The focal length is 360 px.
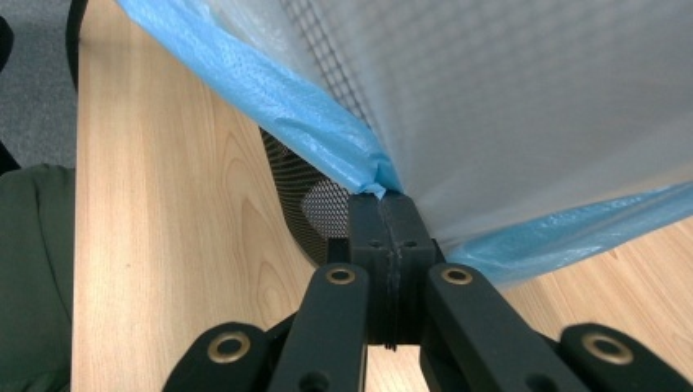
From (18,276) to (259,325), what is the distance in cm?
24.7

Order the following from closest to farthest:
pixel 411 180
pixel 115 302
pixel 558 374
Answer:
pixel 558 374, pixel 411 180, pixel 115 302

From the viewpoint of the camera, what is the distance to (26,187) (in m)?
0.36

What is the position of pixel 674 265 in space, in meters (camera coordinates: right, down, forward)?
(0.276, 0.059, 0.297)

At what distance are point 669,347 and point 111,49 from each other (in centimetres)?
56.0

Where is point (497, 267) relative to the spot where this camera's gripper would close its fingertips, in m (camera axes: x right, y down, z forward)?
(0.045, 0.019, 0.014)

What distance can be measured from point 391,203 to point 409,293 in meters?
0.03

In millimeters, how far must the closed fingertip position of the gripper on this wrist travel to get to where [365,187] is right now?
10

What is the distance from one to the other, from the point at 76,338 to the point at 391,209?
257mm

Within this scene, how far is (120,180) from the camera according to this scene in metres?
0.29

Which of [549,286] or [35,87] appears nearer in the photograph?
[549,286]

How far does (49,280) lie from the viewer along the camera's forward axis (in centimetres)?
32.9

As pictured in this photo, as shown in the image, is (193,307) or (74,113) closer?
(193,307)

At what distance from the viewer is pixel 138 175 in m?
0.30

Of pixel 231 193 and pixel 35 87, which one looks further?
pixel 35 87

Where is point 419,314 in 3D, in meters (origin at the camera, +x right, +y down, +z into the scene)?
(0.017, 0.027, 0.081)

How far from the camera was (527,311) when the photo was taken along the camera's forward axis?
269mm

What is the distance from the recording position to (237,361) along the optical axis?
0.05m

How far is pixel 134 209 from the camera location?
28.4 centimetres

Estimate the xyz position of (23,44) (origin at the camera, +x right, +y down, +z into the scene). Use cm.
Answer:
(-105.2, -49.4, 115.6)

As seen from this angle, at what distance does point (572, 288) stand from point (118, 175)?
1.257 ft

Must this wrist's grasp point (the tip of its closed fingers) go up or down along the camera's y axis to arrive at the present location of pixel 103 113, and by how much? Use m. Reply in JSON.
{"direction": "up", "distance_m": 0.083}

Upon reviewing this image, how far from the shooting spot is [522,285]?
0.28 meters

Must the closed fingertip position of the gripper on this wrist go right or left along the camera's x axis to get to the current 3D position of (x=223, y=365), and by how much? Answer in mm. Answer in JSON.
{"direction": "left", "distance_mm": 27}

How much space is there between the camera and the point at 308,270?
10.65 inches

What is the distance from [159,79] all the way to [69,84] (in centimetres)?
103.3

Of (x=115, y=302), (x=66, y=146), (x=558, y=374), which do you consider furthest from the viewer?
(x=66, y=146)
